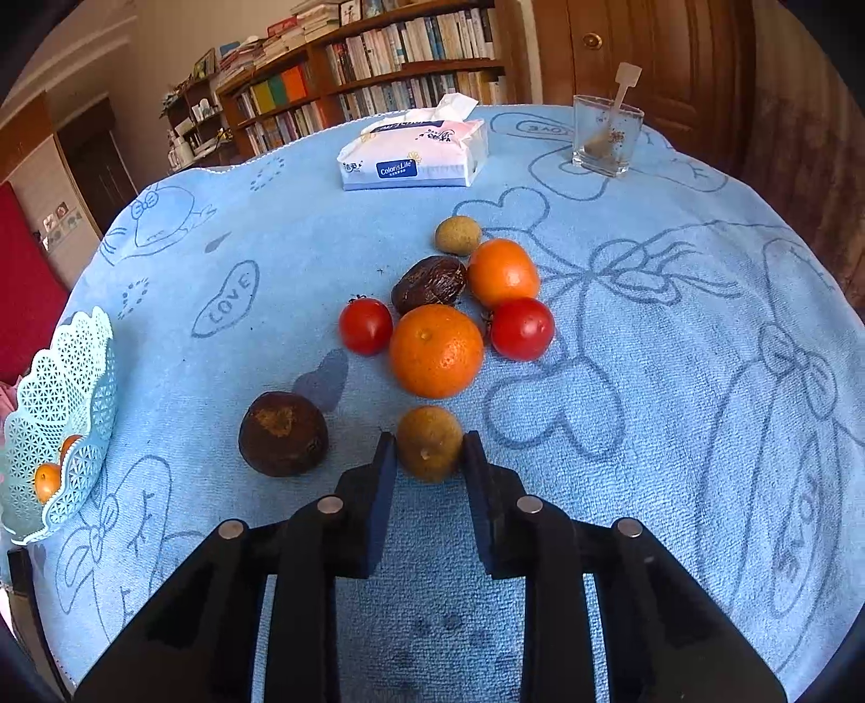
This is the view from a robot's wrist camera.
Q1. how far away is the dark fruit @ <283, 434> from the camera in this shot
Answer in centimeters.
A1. 12.3 centimeters.

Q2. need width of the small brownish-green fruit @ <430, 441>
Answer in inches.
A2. 0.9 inches.

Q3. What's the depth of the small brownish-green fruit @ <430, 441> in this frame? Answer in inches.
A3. 4.4 inches.

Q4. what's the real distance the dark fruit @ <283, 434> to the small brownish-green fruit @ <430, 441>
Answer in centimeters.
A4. 6.0 centimeters.

